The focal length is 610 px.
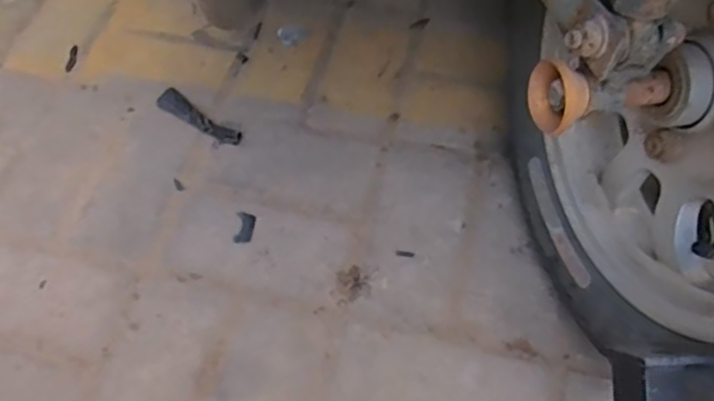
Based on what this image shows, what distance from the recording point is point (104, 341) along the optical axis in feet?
1.877

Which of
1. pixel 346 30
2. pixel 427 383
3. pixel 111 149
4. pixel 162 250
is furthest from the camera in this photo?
pixel 346 30

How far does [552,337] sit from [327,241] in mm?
229

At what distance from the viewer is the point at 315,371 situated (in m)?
0.548

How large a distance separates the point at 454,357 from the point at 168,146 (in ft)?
1.237

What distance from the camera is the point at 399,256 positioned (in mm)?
598

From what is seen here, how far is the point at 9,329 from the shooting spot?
0.581 meters

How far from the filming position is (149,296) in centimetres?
59.1

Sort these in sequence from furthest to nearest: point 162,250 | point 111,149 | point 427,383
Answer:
point 111,149, point 162,250, point 427,383

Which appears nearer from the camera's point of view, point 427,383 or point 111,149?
point 427,383

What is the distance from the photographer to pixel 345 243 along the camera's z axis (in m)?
0.610

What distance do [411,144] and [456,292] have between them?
174mm

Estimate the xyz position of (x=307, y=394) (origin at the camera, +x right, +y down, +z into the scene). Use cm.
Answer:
(-4.4, 17.0, 53.8)

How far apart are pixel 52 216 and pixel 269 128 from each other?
0.803ft

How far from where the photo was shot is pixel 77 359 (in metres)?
0.564

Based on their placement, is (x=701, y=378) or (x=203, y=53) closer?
(x=701, y=378)

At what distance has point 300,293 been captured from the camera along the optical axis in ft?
1.925

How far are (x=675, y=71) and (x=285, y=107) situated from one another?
0.421m

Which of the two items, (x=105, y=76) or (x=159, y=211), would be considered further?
(x=105, y=76)

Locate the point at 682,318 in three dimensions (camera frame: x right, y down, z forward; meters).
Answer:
(0.221, 0.080, 0.416)

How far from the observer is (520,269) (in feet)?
1.918

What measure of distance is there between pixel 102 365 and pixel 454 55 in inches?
19.62

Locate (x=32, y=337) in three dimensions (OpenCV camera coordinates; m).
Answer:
(-0.303, 0.128, 0.573)
